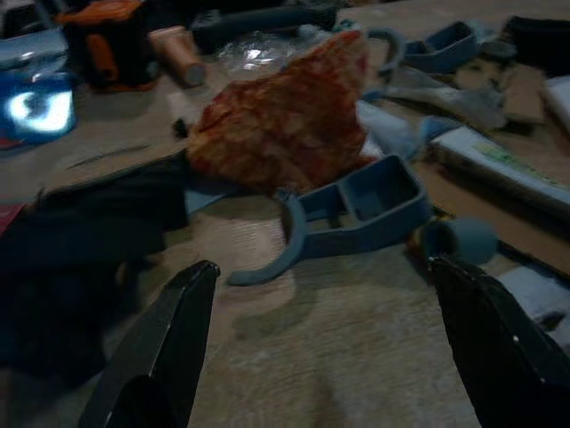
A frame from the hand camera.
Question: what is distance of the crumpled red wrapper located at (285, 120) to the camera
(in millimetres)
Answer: Maybe 258 millimetres.

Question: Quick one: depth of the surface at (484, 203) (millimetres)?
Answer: Maybe 248 millimetres.

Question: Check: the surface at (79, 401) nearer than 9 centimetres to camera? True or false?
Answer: false

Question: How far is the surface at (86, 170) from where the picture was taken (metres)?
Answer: I'd say 0.269 metres.

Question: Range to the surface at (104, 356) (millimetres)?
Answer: Maybe 194 millimetres.

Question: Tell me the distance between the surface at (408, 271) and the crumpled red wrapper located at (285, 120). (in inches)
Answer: I get 5.2 inches.

